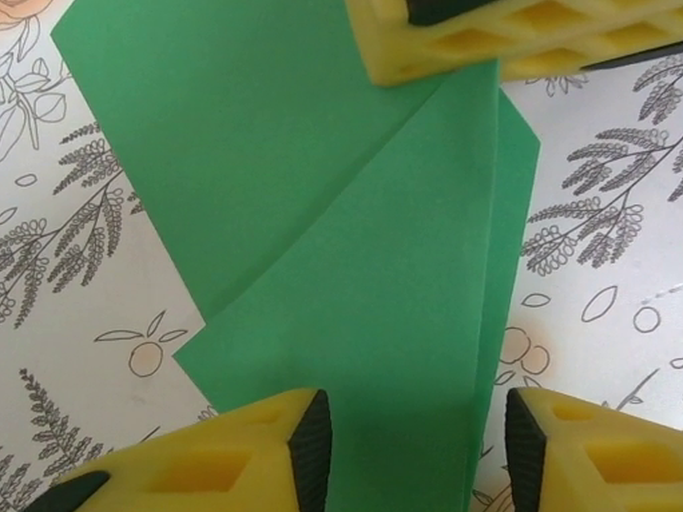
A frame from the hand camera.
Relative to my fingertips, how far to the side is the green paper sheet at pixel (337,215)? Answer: 1.8 cm to the left, more or less.
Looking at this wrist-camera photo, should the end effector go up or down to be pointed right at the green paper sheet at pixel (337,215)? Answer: Nudge it up.
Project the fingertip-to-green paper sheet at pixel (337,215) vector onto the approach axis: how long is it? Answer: Approx. 3.7 cm.
